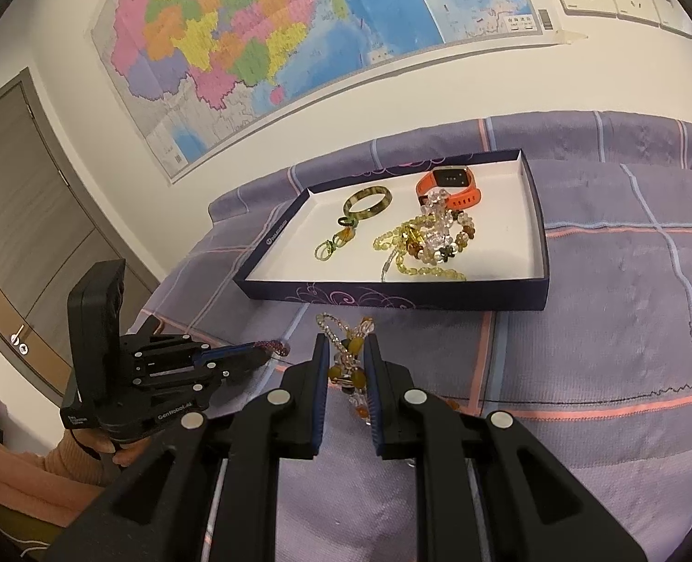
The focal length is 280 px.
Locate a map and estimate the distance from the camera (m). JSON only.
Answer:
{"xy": [273, 42], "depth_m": 0.315}

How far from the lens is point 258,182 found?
0.547 m

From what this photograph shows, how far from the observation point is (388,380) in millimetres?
87

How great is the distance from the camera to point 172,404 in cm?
14.5

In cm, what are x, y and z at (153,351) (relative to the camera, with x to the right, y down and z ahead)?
(-16.4, 6.2, 19.6)

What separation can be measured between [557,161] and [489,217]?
0.140m

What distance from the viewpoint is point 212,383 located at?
7.11 inches

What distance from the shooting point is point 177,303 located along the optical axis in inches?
15.89

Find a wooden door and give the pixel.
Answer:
(18, 205)

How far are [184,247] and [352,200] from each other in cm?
90.9

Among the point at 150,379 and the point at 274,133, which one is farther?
the point at 274,133

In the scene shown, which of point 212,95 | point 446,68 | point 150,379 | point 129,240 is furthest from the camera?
point 129,240

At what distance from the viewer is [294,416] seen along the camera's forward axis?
73 mm

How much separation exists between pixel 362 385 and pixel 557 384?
0.113m

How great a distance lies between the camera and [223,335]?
0.959 feet

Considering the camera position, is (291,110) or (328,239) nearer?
(328,239)

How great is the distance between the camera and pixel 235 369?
210 millimetres

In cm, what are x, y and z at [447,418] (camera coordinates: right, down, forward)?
(2.7, 3.7, 6.6)

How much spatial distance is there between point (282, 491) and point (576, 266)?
258 mm
